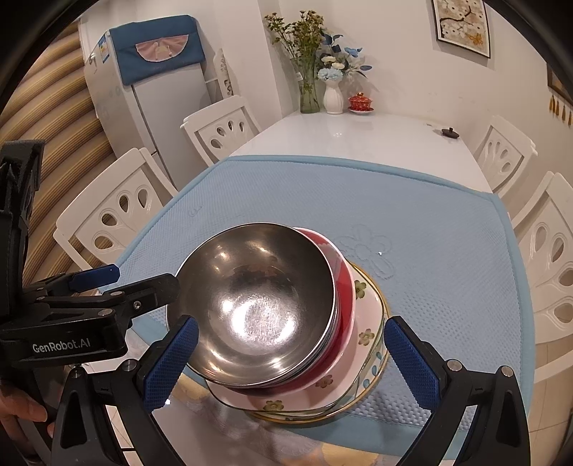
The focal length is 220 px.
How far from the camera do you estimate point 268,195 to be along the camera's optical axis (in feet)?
1.41

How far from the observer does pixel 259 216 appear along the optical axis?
39.2 cm

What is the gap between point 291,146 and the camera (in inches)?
24.32

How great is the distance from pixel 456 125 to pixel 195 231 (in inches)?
43.34

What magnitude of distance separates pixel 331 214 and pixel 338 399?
0.28m

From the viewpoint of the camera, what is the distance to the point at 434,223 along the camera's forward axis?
309 millimetres

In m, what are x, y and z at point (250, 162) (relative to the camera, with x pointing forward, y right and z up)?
(0.544, -0.097, 0.232)

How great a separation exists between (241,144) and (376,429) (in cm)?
89.3

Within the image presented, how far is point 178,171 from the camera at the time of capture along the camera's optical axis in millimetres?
1078

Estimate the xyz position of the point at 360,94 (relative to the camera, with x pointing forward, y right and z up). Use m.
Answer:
(0.761, 0.320, 0.692)

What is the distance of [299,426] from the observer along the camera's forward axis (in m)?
0.17

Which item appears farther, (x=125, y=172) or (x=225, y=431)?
(x=125, y=172)

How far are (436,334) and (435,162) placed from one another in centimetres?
49.5

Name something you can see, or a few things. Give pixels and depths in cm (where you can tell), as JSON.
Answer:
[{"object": "red lidded cup", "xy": [361, 102], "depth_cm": 74.3}, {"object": "refrigerator", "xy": [161, 107], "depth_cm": 80.7}, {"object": "red bowl", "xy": [345, 297]}, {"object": "steel bowl", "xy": [258, 297]}, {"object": "white dining table", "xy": [358, 136], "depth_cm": 62.0}]

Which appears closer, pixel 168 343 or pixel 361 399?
pixel 168 343

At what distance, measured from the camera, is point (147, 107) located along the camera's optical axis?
0.74 metres

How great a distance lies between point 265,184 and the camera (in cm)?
45.9

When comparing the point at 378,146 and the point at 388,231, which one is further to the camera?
the point at 378,146
